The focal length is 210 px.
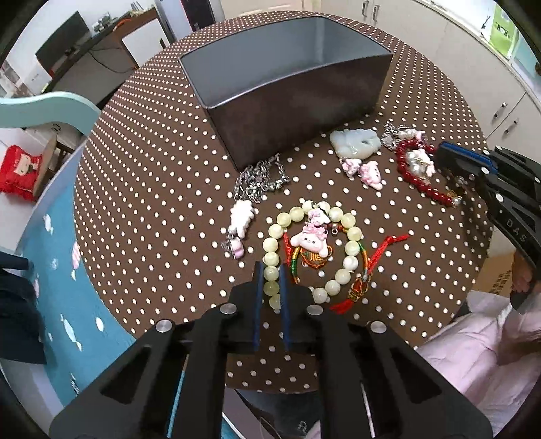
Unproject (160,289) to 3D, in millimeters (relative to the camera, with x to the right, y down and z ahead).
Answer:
(-83, 54, 134)

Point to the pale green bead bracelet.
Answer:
[351,249]

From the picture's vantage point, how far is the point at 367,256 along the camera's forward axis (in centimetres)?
12.5

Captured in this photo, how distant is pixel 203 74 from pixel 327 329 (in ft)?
0.662

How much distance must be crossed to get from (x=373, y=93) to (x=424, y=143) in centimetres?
6.5

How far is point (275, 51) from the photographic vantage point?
154 millimetres

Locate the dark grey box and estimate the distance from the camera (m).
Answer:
[304, 88], 0.103 m

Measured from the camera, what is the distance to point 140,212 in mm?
155

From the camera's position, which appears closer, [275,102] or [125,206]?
[275,102]

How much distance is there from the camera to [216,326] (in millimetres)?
67

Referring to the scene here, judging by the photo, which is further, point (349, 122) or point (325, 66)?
point (349, 122)

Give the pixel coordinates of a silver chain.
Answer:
(262, 179)

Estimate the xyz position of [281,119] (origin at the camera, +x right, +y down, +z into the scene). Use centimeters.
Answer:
(0.7, -6.2, 12.2)

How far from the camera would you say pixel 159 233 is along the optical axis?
0.148 m

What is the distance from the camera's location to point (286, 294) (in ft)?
0.299

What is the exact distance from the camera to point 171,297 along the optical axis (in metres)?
0.131

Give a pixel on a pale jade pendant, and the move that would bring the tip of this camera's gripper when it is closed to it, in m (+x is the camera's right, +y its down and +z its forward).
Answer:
[355, 144], offset (0.064, -0.091, 0.011)

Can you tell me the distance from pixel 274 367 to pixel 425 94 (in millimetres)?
313

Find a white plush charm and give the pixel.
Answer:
(241, 218)

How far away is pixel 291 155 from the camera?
15.3cm

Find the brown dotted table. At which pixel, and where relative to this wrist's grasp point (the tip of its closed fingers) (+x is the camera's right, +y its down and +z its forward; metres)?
[152, 162], offset (-0.112, -0.087, 0.039)

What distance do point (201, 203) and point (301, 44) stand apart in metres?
0.184

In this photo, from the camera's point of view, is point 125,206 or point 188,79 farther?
point 125,206
